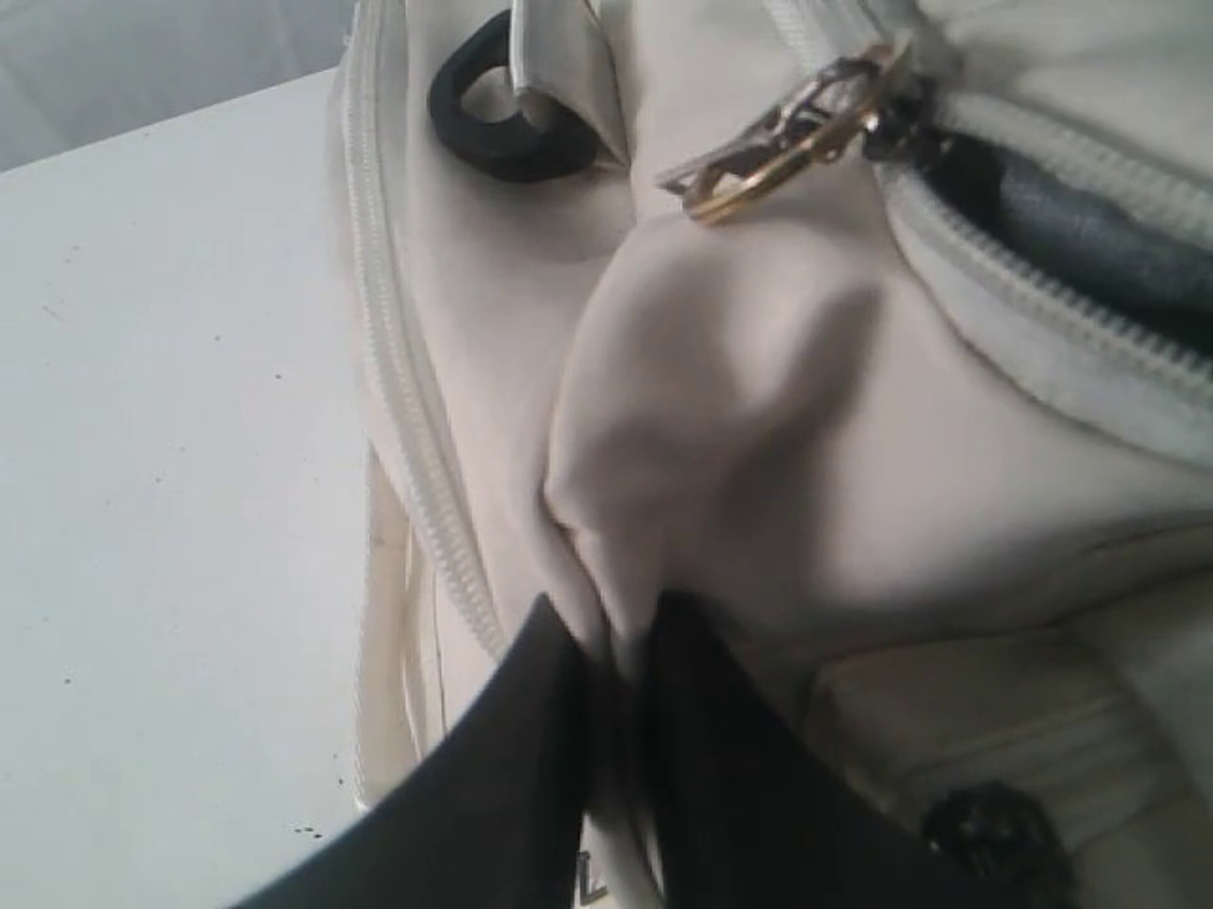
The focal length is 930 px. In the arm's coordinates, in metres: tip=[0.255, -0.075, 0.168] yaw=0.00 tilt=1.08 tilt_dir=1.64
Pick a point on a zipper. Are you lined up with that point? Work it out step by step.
Zipper: at (431, 440)
Where the gripper would land if lowered vertically: (617, 661)
Offset right in the picture ≈ -0.024 m
Offset up in the picture ≈ 0.027 m
Picture right, in the arm's axes = (cos(yaw), sin(yaw)) = (cos(0.00), sin(0.00)) = (1.000, 0.000)
Picture up, in the arm's axes = (-sin(yaw), cos(yaw)) = (0.000, 1.000)
Move = offset right * picture right + offset up * picture up = -0.024 * (1.000, 0.000) + 0.027 * (0.000, 1.000) = (-0.024, 0.027) m
New position = tip + move = (0.255, -0.075) + (-0.024, 0.027) = (0.231, -0.048) m
Distance to move = sqrt((-0.024)^2 + 0.027^2) = 0.036 m
Lined up (within 0.02 m)? 0.036 >= 0.02, so no
